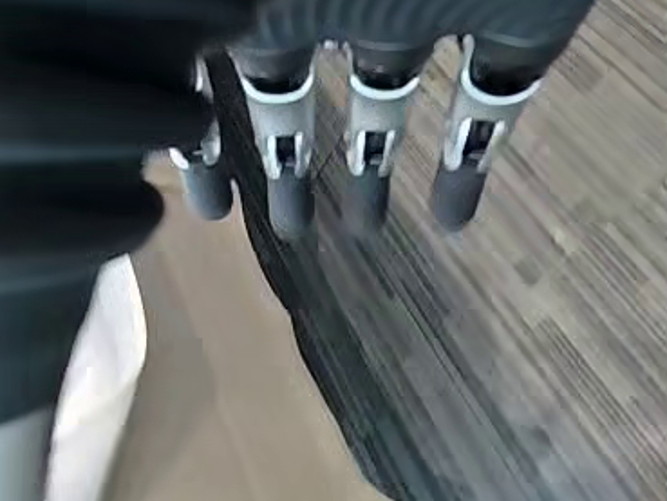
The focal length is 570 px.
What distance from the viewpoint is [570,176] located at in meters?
0.725

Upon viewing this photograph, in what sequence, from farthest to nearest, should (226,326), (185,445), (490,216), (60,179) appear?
(490,216) → (226,326) → (185,445) → (60,179)

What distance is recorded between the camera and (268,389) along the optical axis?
0.596m

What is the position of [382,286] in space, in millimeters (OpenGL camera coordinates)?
(79, -61, -929)

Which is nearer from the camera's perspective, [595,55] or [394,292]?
[595,55]

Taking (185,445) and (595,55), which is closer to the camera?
(185,445)

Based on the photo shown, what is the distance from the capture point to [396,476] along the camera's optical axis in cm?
87.4

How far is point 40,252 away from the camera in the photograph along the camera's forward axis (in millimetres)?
59

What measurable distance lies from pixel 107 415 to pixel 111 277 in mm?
165

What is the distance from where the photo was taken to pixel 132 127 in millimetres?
62

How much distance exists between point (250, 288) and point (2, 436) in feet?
2.019

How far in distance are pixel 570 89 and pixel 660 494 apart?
0.474 m

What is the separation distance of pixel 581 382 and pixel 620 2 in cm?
43.6

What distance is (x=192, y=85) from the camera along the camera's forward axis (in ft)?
0.227

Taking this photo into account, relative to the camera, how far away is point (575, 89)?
2.404 feet

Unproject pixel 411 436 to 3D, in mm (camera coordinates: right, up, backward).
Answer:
(120, -288, -862)

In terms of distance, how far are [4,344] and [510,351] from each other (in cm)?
75.5

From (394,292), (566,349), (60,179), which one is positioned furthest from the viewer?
(394,292)

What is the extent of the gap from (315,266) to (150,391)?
56.2 cm

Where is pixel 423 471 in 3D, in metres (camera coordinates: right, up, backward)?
(0.136, -0.332, -0.839)

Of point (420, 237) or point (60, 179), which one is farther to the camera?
point (420, 237)

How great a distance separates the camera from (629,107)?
2.245 feet

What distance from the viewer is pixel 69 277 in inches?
2.55
